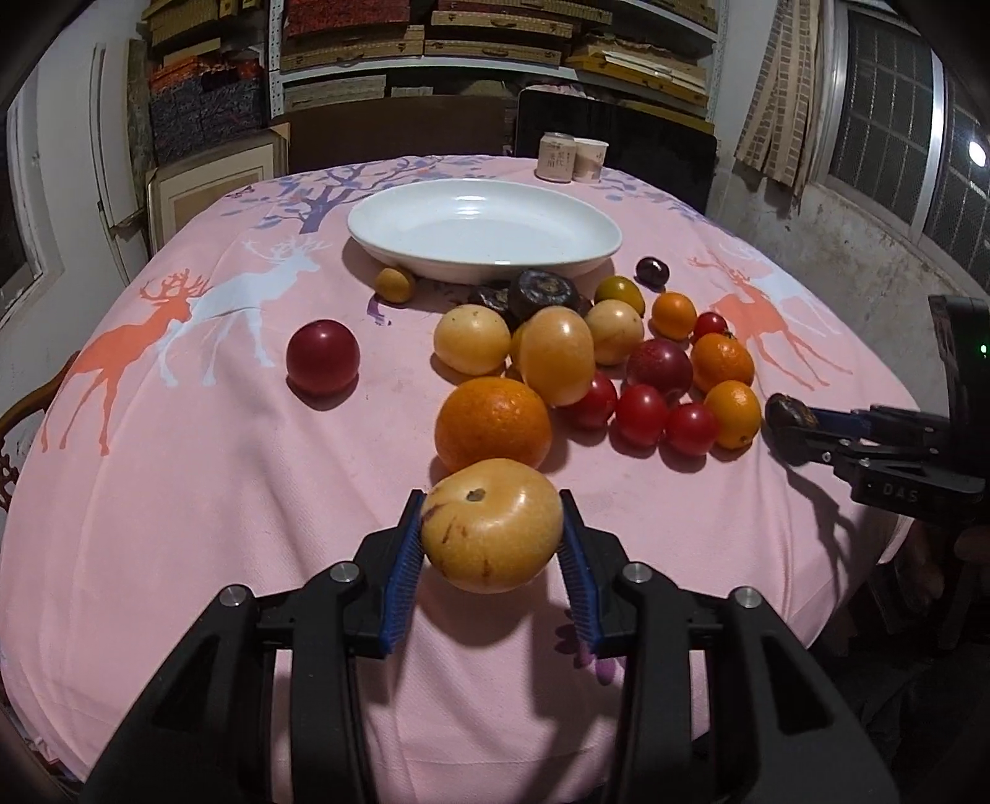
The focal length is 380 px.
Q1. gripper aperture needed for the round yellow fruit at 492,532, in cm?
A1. Maybe 3.8 cm.

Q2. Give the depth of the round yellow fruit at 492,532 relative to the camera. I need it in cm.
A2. Close to 9.1 cm.

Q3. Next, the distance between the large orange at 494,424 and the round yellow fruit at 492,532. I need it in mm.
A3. Straight line: 55 mm.

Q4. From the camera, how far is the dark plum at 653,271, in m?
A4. 0.309 m.

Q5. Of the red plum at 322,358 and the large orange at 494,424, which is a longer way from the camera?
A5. The red plum is the more distant one.

